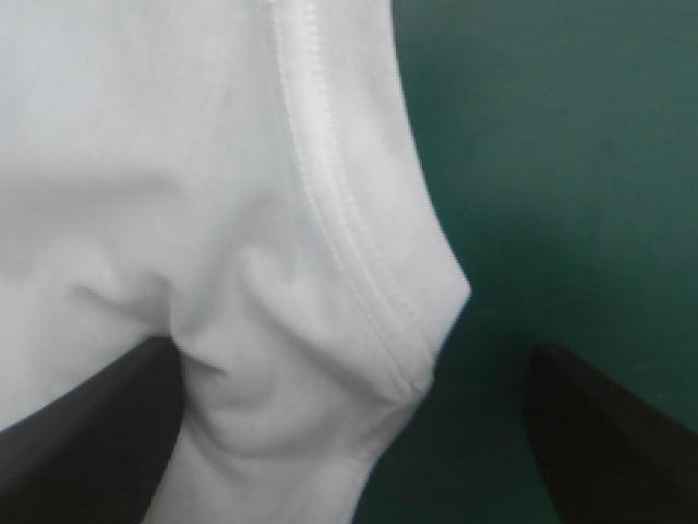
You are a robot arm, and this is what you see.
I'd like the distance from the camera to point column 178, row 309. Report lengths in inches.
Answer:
Looking through the camera, point column 178, row 309 is about 4.7 in away.
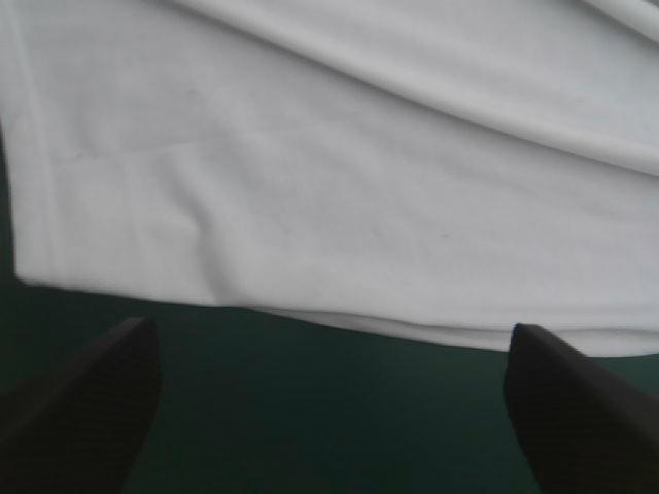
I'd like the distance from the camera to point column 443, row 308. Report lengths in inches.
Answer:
Looking through the camera, point column 443, row 308 is about 10.9 in away.
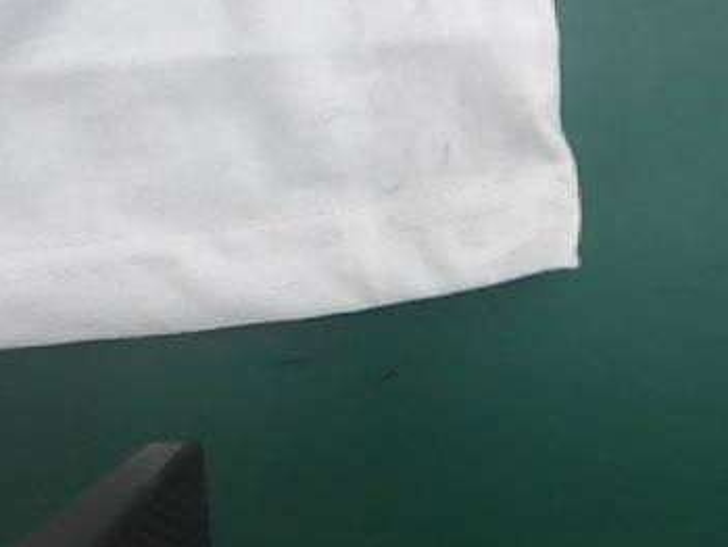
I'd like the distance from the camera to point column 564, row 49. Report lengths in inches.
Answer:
Looking through the camera, point column 564, row 49 is about 8.2 in away.
